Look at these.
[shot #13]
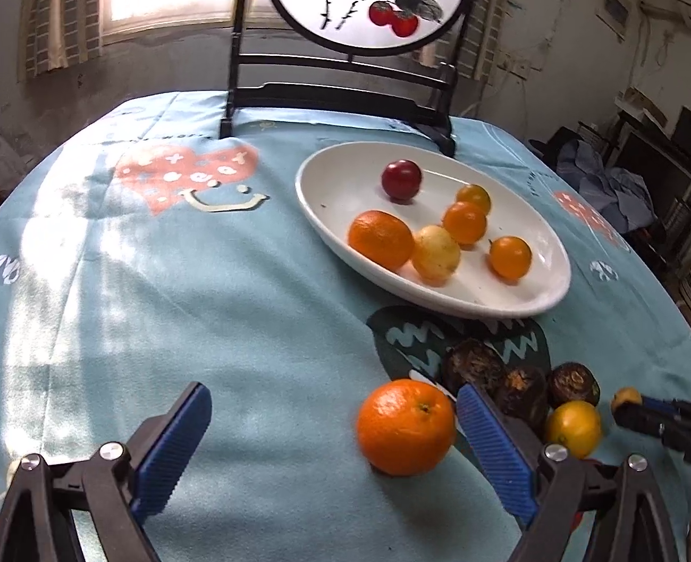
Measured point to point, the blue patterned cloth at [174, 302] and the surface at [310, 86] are 407 millimetres apart.
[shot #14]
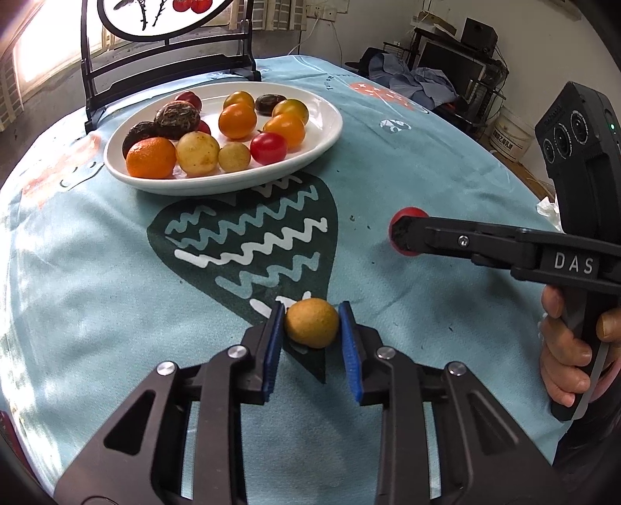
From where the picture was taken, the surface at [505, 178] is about 296 millimetres away.
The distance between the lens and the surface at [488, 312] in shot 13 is 179 millimetres.
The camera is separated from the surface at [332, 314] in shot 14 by 113 millimetres.
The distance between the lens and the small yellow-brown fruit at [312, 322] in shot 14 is 108 millimetres.
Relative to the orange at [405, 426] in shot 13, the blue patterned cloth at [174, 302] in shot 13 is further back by 58 millimetres.
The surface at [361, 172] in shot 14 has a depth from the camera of 220 millimetres.
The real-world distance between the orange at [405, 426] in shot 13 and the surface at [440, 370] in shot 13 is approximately 71 millimetres.
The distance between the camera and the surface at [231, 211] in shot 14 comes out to 171 millimetres.
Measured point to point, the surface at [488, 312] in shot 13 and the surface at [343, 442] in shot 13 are 109 millimetres apart.
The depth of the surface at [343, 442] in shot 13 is 145 millimetres.
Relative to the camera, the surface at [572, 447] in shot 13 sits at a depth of 130 millimetres.
